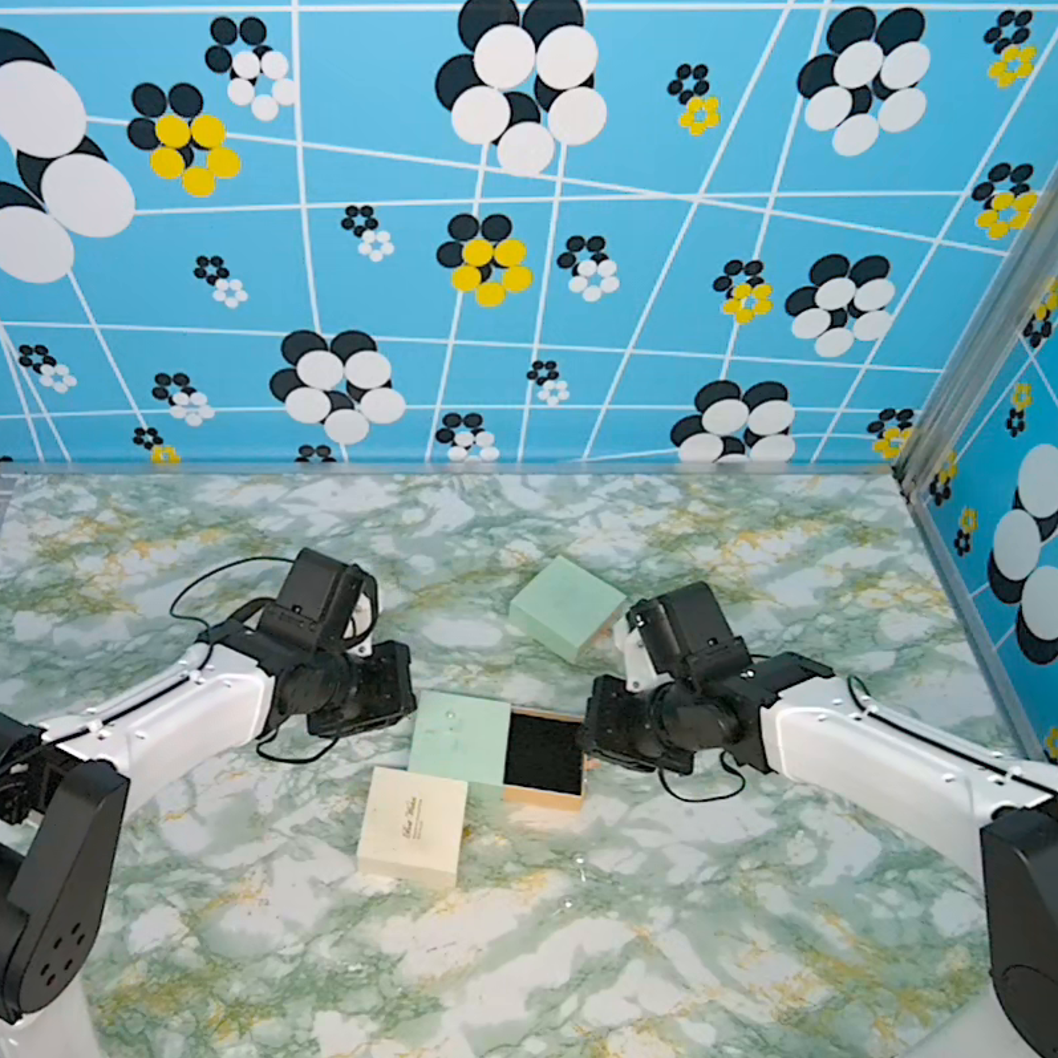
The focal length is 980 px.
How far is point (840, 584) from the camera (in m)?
1.115
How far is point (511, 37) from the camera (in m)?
0.877
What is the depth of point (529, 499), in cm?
119.6
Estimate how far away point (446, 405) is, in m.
1.204
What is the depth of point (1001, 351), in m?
1.088
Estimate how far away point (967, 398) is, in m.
1.145
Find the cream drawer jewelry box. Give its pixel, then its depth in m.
(410, 825), 0.894 m
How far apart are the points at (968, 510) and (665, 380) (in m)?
0.393
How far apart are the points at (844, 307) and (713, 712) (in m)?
0.636
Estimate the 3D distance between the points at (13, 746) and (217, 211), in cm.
67.3
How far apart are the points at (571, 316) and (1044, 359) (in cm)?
49.3
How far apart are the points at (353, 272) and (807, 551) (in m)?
0.616
